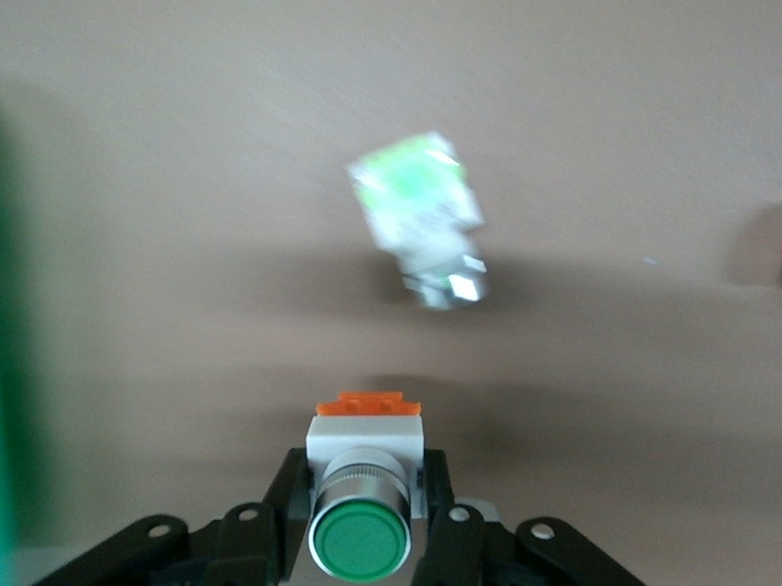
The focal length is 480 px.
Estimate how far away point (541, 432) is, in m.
0.23
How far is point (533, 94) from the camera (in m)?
0.19
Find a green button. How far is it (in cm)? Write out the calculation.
Position in the image: (359, 540)
Endpoints: (314, 540), (406, 540)
Apparent size = 406 - 314 = 92 px
Actual size: about 2.6 cm
Distance from the camera = focal length * actual size / apparent size = 480 * 2.6 / 92 = 13.6 cm
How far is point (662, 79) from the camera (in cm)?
19.1
